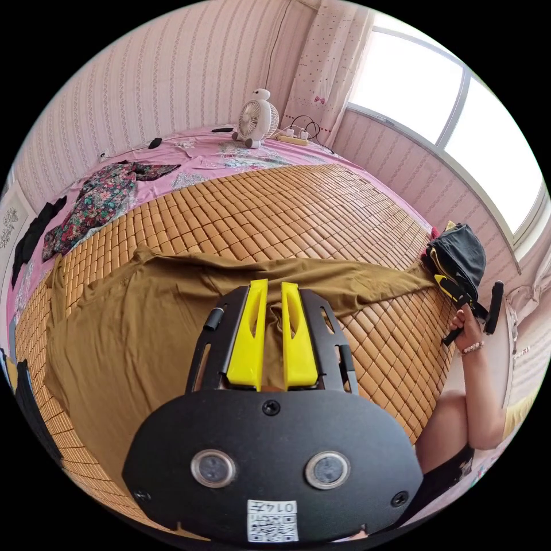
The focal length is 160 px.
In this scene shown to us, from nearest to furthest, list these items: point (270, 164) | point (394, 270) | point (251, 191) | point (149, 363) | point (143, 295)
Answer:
point (149, 363)
point (143, 295)
point (394, 270)
point (251, 191)
point (270, 164)

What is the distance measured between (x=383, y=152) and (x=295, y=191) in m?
1.191

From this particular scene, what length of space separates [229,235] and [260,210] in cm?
10.5

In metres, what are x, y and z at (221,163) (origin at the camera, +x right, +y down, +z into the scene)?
(-0.196, -0.416, 0.466)

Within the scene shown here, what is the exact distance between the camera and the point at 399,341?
23.2cm

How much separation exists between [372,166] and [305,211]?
1244 millimetres

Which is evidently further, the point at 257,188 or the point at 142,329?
the point at 257,188

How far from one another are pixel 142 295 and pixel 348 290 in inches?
13.33

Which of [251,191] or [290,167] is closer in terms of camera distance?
[251,191]

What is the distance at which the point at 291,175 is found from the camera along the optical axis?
469 mm

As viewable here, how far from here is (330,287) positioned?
258 millimetres

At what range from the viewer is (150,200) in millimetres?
319

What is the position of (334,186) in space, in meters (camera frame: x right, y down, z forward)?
(0.198, -0.325, 0.482)

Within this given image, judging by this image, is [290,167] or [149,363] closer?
[149,363]

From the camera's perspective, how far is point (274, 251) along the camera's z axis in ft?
0.943

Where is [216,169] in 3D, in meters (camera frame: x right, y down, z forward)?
(-0.201, -0.373, 0.441)

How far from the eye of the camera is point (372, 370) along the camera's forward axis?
0.661 feet

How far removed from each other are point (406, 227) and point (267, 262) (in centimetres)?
55.4

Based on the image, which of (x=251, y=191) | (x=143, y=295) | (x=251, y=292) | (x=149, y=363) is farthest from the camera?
(x=251, y=191)

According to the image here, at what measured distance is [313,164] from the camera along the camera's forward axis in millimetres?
576

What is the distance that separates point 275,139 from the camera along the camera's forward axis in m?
0.715

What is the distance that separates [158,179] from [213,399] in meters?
0.607

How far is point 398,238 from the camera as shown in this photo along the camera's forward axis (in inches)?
15.59
